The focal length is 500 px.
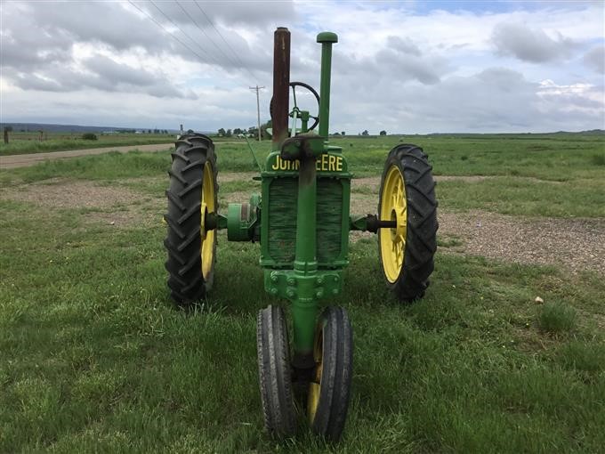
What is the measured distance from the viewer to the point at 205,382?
9.98 feet

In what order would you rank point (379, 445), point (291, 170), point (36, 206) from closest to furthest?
point (379, 445), point (291, 170), point (36, 206)

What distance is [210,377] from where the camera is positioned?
310cm

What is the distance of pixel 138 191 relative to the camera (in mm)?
12477

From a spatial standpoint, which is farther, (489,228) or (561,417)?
(489,228)

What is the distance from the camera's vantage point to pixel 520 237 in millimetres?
7598

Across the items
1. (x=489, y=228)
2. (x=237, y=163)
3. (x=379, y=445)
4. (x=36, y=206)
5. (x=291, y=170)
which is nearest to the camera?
(x=379, y=445)

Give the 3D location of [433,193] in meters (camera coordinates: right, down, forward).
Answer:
(1.12, -0.28, 4.29)

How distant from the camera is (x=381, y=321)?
159 inches

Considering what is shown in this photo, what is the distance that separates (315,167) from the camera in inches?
110

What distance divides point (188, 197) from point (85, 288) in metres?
1.70

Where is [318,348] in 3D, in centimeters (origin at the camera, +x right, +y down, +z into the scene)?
(8, 66, 274)

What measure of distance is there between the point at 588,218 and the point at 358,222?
21.3ft

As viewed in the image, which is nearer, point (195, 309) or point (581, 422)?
point (581, 422)

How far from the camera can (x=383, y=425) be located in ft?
8.82

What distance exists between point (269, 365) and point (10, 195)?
1082cm

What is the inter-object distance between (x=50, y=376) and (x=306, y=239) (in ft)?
6.22

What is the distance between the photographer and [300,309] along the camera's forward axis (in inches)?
108

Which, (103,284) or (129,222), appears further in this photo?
(129,222)

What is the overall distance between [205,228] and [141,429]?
189 centimetres

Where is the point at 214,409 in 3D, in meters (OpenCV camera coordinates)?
(-0.49, 1.02, 2.84)

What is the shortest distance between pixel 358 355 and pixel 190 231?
1548 mm

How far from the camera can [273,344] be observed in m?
2.51
